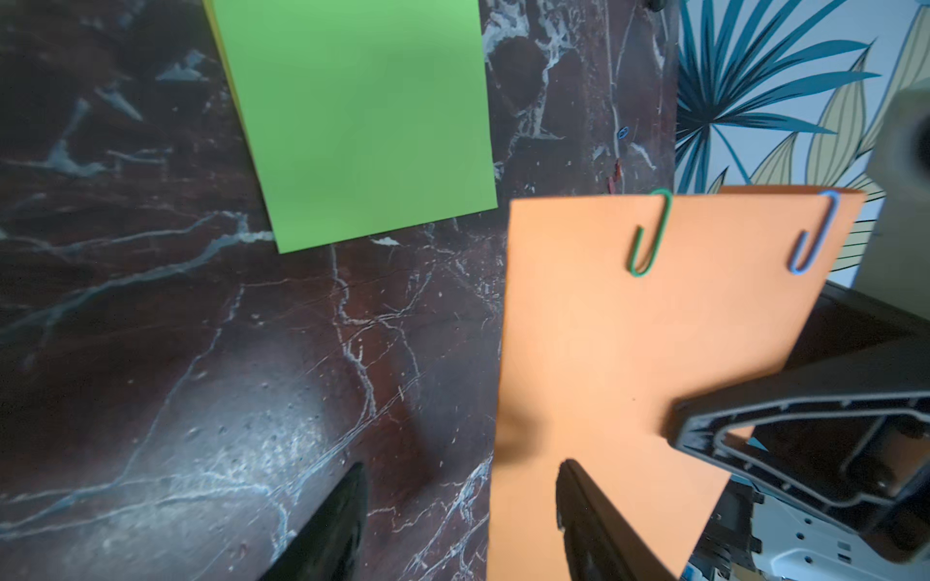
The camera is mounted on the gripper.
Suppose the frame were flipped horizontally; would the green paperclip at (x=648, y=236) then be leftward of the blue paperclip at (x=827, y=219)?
no
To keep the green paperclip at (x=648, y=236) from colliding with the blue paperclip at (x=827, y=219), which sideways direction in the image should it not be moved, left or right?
right
